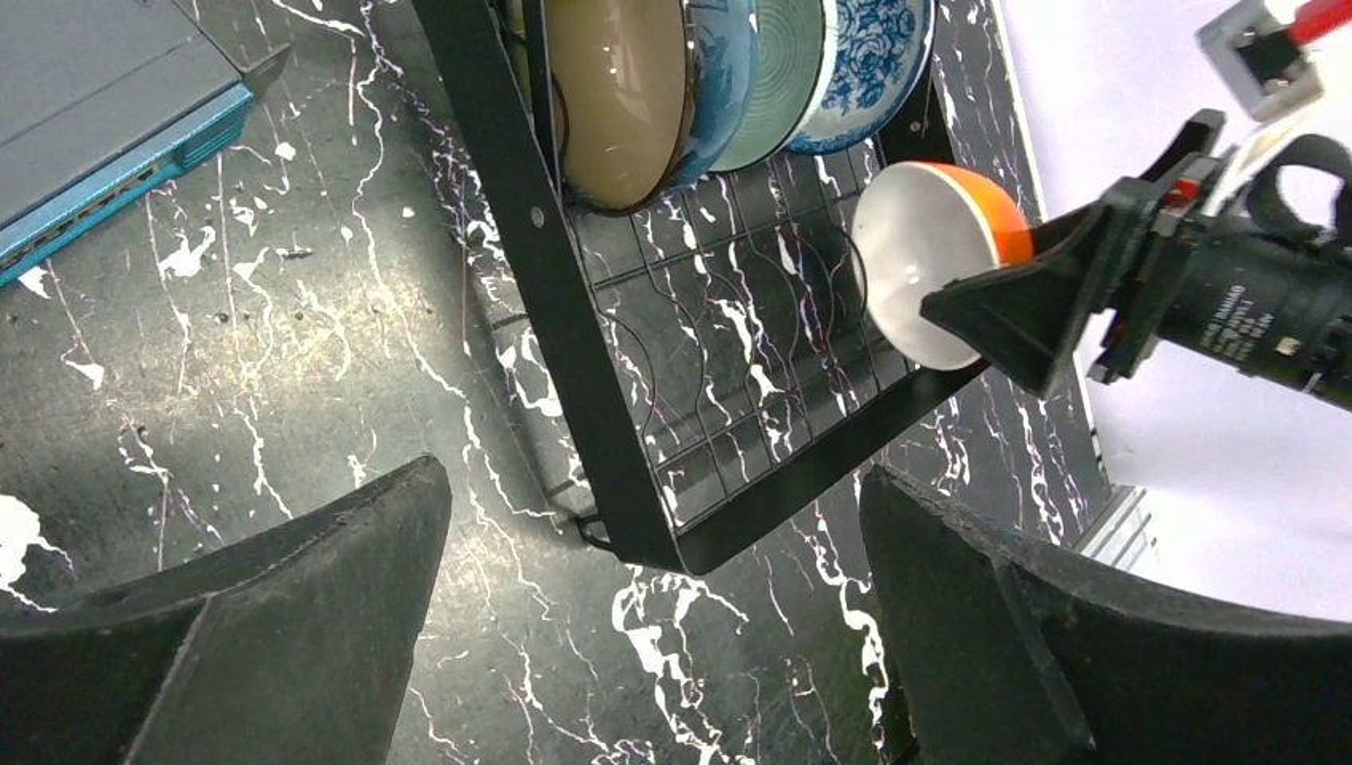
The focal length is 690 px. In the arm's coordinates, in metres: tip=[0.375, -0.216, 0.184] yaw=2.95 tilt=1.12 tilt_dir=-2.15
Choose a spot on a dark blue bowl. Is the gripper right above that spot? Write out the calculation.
Dark blue bowl: pixel (726, 80)
Where the gripper would land: (408, 466)
Offset right in the picture ~ 0.071 m
Offset up in the picture ~ 0.138 m
Picture right, in the arm's axes = (cos(yaw), sin(yaw)) = (cos(2.95), sin(2.95)) = (-0.982, 0.190)
Picture up, in the arm's axes = (-sin(yaw), cos(yaw)) = (-0.190, -0.982)
Move = offset right * picture right + offset up * picture up = 0.071 * (-0.982, 0.190) + 0.138 * (-0.190, -0.982) = (-0.096, -0.122) m
Target = tip + move = (0.375, -0.216) + (-0.096, -0.122) = (0.279, -0.338) m
Length of the move = sqrt((-0.096)**2 + (-0.122)**2) = 0.155 m
Lined up (within 0.02 m)? 0.155 >= 0.02, so no
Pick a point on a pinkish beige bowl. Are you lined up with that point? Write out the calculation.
Pinkish beige bowl: pixel (622, 96)
Where the gripper would land: (408, 466)
Offset right in the picture ~ 0.035 m
Offset up in the picture ~ 0.125 m
Picture right, in the arm's axes = (cos(yaw), sin(yaw)) = (cos(2.95), sin(2.95)) = (-0.982, 0.190)
Picture up, in the arm's axes = (-sin(yaw), cos(yaw)) = (-0.190, -0.982)
Move = offset right * picture right + offset up * picture up = 0.035 * (-0.982, 0.190) + 0.125 * (-0.190, -0.982) = (-0.058, -0.116) m
Target = tip + move = (0.375, -0.216) + (-0.058, -0.116) = (0.317, -0.332) m
Length of the move = sqrt((-0.058)**2 + (-0.116)**2) = 0.130 m
Lined up (within 0.02 m)? 0.130 >= 0.02, so no
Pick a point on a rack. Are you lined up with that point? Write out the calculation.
Rack: pixel (526, 271)
Where the gripper would land: (408, 466)
Offset right in the picture ~ 0.031 m
Offset up in the picture ~ 0.077 m
Picture right, in the arm's axes = (cos(yaw), sin(yaw)) = (cos(2.95), sin(2.95)) = (-0.982, 0.190)
Picture up, in the arm's axes = (-sin(yaw), cos(yaw)) = (-0.190, -0.982)
Move = offset right * picture right + offset up * picture up = 0.031 * (-0.982, 0.190) + 0.077 * (-0.190, -0.982) = (-0.045, -0.070) m
Target = tip + move = (0.375, -0.216) + (-0.045, -0.070) = (0.330, -0.286) m
Length of the move = sqrt((-0.045)**2 + (-0.070)**2) = 0.083 m
Lined up (within 0.02 m)? 0.083 >= 0.02, so no
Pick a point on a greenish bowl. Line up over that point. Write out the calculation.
Greenish bowl: pixel (789, 72)
Where the gripper would land: (408, 466)
Offset right in the picture ~ 0.143 m
Offset up in the picture ~ 0.183 m
Picture right, in the arm's axes = (cos(yaw), sin(yaw)) = (cos(2.95), sin(2.95)) = (-0.982, 0.190)
Picture up, in the arm's axes = (-sin(yaw), cos(yaw)) = (-0.190, -0.982)
Move = offset right * picture right + offset up * picture up = 0.143 * (-0.982, 0.190) + 0.183 * (-0.190, -0.982) = (-0.175, -0.153) m
Target = tip + move = (0.375, -0.216) + (-0.175, -0.153) = (0.200, -0.369) m
Length of the move = sqrt((-0.175)**2 + (-0.153)**2) = 0.232 m
Lined up before moving (within 0.02 m)? 0.232 >= 0.02, so no
